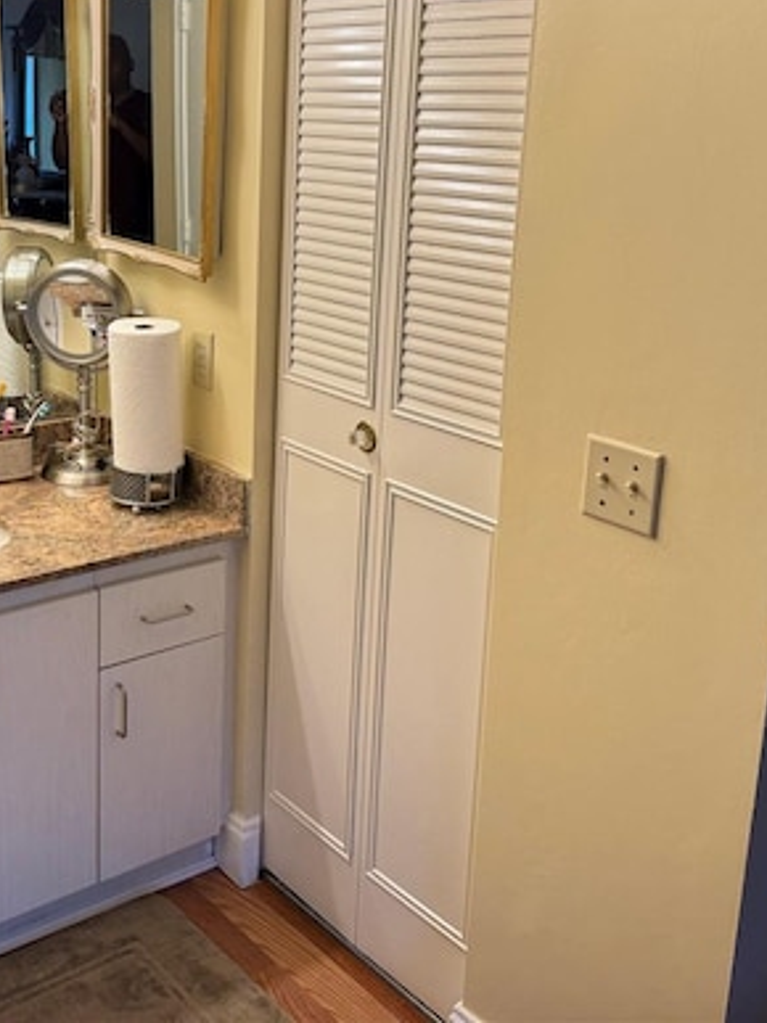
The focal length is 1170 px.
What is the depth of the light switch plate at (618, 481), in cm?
149.3
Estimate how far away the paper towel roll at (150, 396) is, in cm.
228.1
